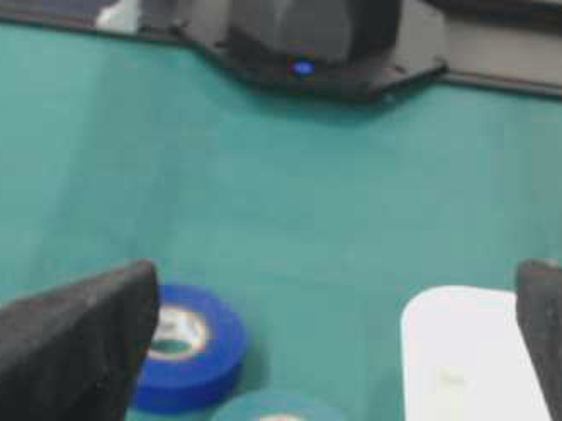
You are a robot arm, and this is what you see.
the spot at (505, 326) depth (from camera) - 53.2 cm
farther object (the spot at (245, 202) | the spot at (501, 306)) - the spot at (245, 202)
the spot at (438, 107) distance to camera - 76.7 cm
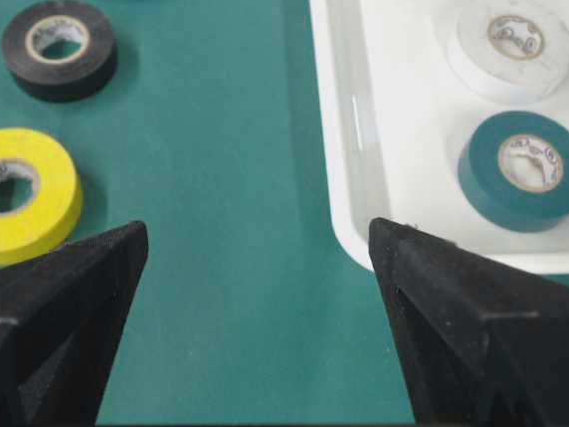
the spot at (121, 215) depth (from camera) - 34.8 cm
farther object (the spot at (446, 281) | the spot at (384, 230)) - the spot at (384, 230)
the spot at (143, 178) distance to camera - 35.9 cm
